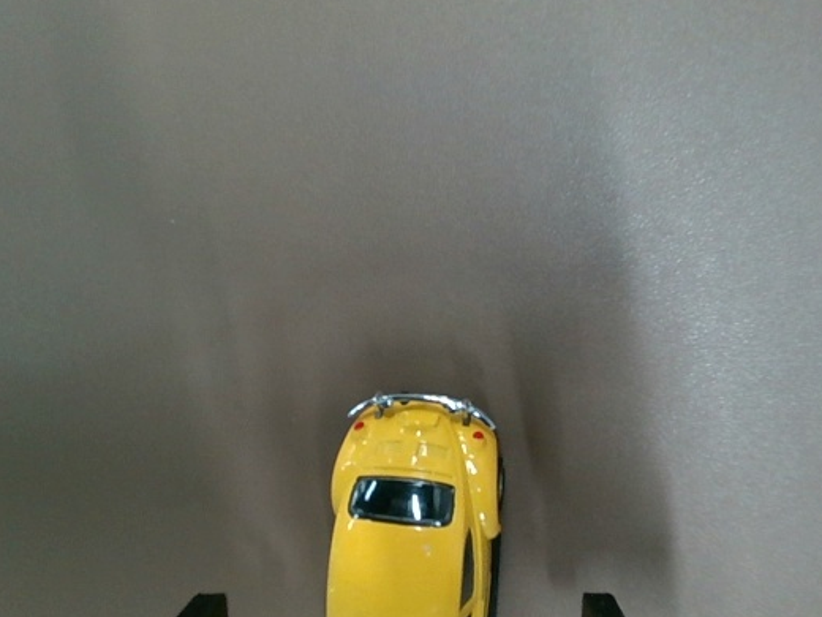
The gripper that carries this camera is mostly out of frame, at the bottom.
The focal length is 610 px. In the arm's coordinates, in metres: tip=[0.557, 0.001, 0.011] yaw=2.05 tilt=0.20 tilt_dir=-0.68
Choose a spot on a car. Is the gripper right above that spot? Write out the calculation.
Car: at (411, 584)
Where the gripper would land: (405, 607)
Offset right in the image ≈ 0.005 m
Offset up in the image ≈ 0.013 m
Image right, in the arm's axes = (cos(yaw), sin(yaw)) = (cos(2.05), sin(2.05)) = (-0.461, 0.887)
Image up, in the arm's axes = (-sin(yaw), cos(yaw)) = (-0.887, -0.461)
Move = offset right * image right + offset up * image up = 0.005 * (-0.461, 0.887) + 0.013 * (-0.887, -0.461) = (-0.014, -0.002) m
Goal = tip + move = (0.557, 0.001) + (-0.014, -0.002) = (0.543, -0.001) m
Length of the move = sqrt((-0.014)^2 + (-0.002)^2) = 0.014 m
Lined up (within 0.02 m)? 0.014 < 0.02, so yes
